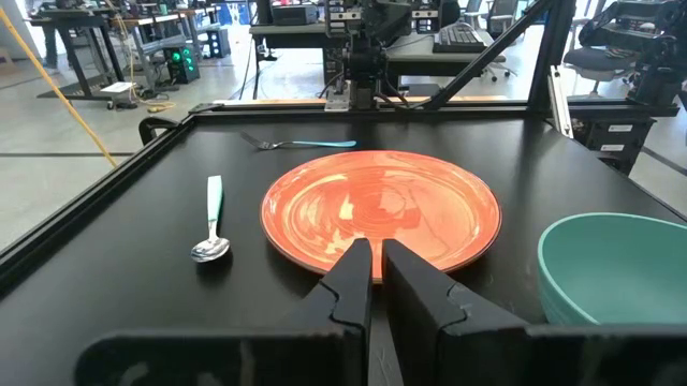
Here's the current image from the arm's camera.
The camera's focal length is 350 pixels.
Camera-to-spot at pixel 311,228 range? Give it in centimeters. Answer in JSON. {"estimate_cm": 38.0}
Would you say the spot at pixel 451,27 is behind the spot at pixel 388,148, depth-wise, from the camera's view? Answer in JSON. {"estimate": true}
Guess how far the spot at pixel 158,91 is from the lens. Give it in centimeters. Answer in JSON. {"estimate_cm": 378.5}
If I'm looking through this camera, how far away is the spot at pixel 152,171? Give it in centimeters. Answer in JSON. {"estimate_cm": 54.1}
How far off is the spot at pixel 239,68 from whoever took this picture? Give it in centimeters. Answer in JSON. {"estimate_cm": 466.4}
What is the distance between the camera and the spot at pixel 96,217? Give it in centimeters. Answer in JSON. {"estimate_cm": 43.3}
